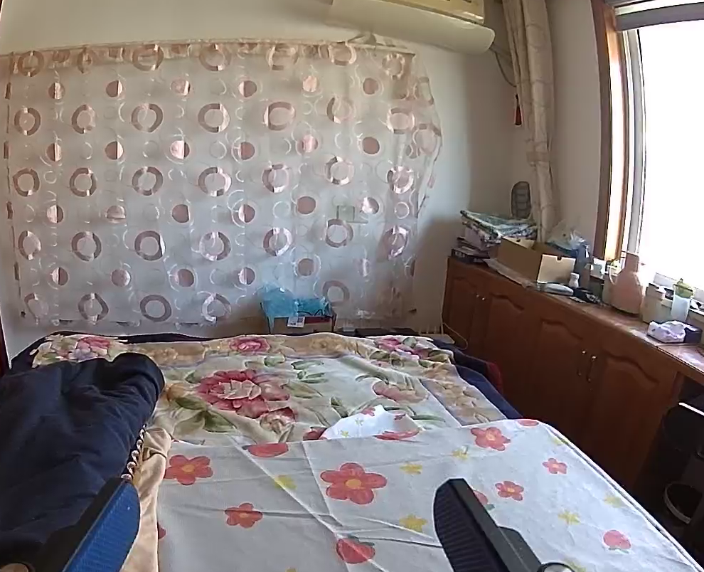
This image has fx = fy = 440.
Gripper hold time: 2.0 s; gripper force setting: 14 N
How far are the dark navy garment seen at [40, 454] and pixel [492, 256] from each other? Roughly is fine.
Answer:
around 2.2 m
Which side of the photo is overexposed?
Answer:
The right side is overexposed, where bright daylight comes through the window.
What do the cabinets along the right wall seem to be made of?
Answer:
They seem to be made of reddish-brown wood.
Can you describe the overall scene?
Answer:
This is a bedroom with a bed covered in flower-patterned fabrics, and a dark piece of clothing or bedding lies on its left side. A sheer curtain with circle patterns hangs on the far wall below an air conditioner. Along the right is a low run of cabinets with boxes, bottles and other items on top.
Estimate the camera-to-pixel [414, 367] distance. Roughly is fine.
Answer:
around 1.5 m
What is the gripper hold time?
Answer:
The gripper hold time is 2.0 s.
